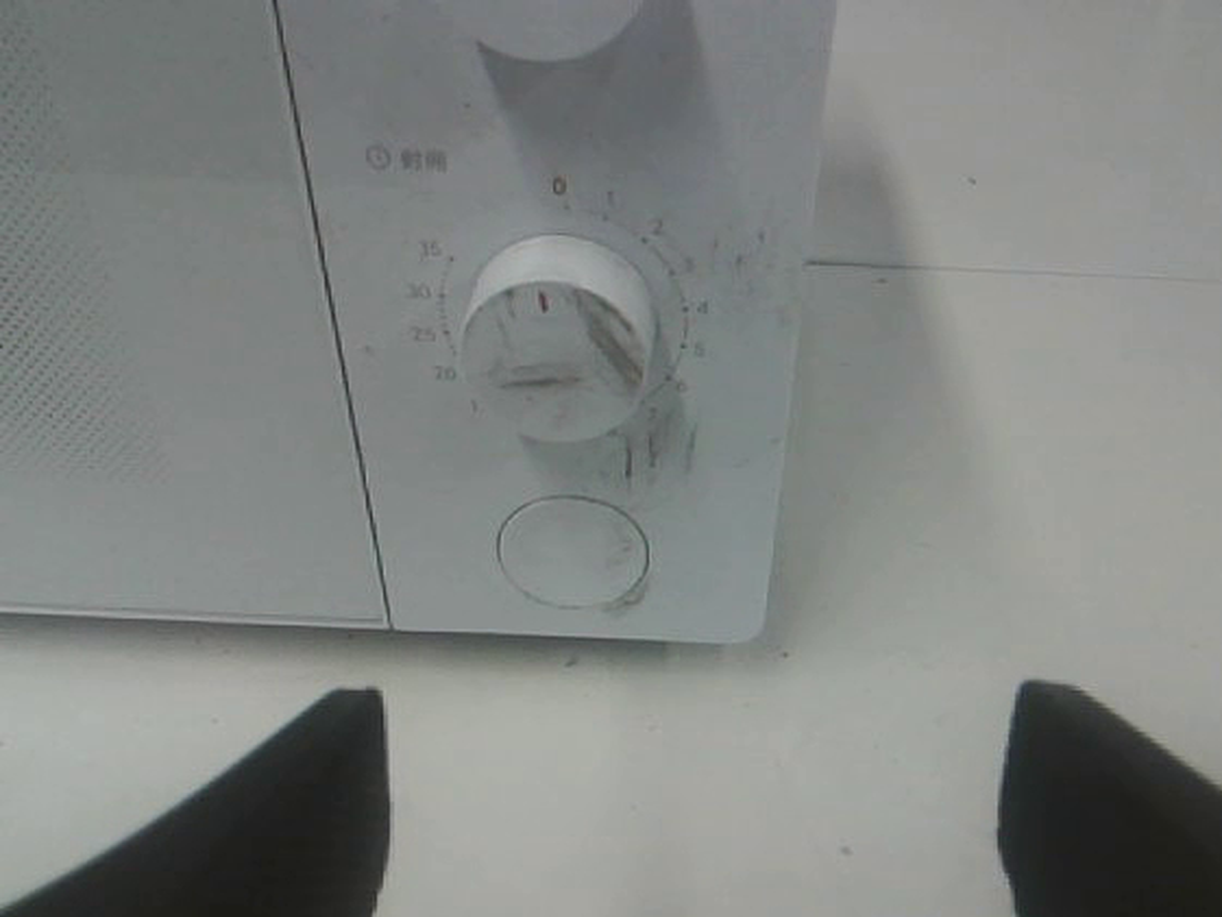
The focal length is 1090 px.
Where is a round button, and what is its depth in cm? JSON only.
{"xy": [573, 554], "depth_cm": 25.5}
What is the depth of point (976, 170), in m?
0.573
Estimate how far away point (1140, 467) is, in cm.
37.5
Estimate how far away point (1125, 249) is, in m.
0.507
